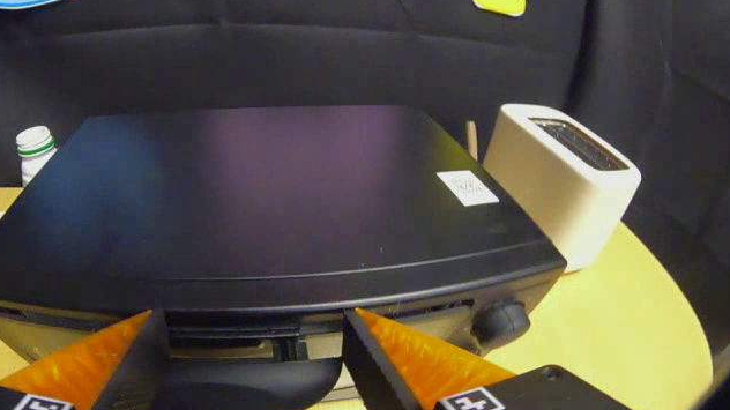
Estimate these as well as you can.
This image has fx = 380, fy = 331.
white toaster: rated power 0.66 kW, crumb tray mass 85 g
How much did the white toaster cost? I can't tell the toaster's price from a photo.
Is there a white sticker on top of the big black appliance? Yes, there is a white sticker on its top.
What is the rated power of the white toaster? The white toaster's rated power is 0.66 kW.
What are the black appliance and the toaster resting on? A light yellow table
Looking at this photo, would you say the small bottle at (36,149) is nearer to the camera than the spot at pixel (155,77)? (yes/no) Yes.
